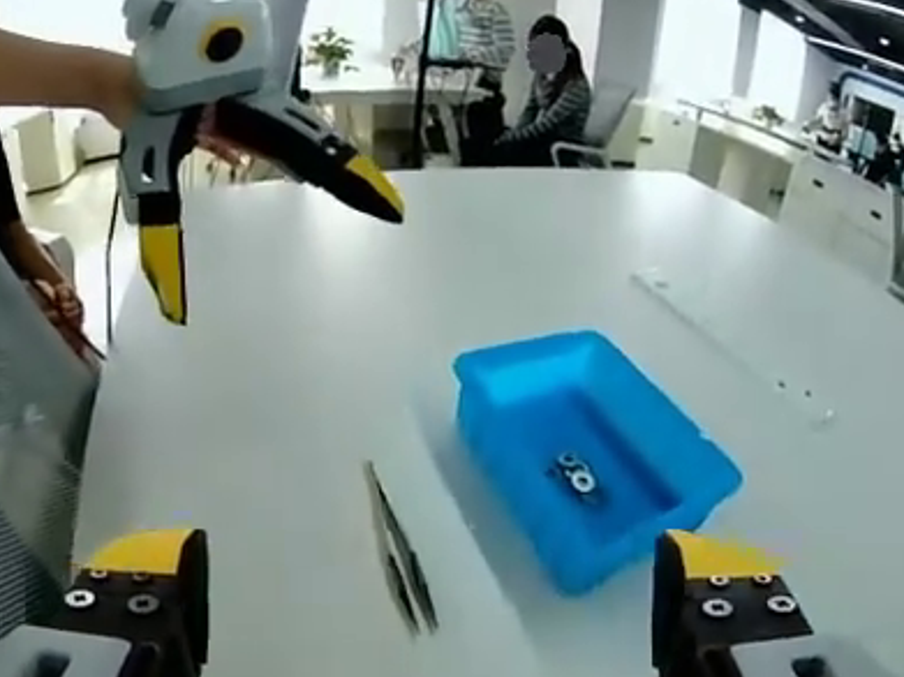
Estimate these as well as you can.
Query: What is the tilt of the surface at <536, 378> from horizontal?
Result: 81 deg
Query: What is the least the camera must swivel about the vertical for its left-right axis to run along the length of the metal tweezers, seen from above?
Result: 69 deg
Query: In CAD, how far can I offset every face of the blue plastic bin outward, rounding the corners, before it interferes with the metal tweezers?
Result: 2.3 inches
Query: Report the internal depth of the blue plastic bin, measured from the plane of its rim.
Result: 2.0 inches
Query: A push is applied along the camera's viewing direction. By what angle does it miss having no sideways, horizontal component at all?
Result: 55 deg
